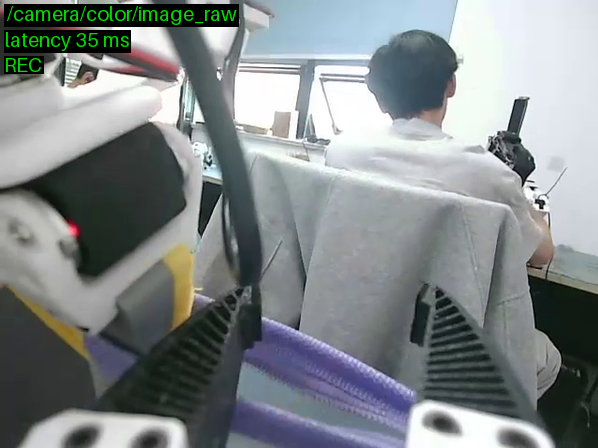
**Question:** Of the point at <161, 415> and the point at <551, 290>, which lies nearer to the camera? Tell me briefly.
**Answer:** The point at <161, 415>.

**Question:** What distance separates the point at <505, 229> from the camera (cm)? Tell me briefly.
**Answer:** Around 48.6 centimeters.

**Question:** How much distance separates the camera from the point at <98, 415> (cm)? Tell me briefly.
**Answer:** About 7.5 centimeters.

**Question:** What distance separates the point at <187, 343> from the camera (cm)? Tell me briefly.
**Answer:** That's 9.7 centimeters.

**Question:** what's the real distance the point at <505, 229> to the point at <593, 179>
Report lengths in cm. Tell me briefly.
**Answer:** 130.7 centimeters

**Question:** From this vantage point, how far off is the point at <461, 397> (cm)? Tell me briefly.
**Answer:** It's roughly 8.2 centimeters from the lens.

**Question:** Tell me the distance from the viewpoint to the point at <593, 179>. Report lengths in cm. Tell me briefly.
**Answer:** The point at <593, 179> sits about 149.6 centimeters away.

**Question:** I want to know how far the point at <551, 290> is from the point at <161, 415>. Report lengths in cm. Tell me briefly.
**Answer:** Roughly 123.9 centimeters in a straight line.

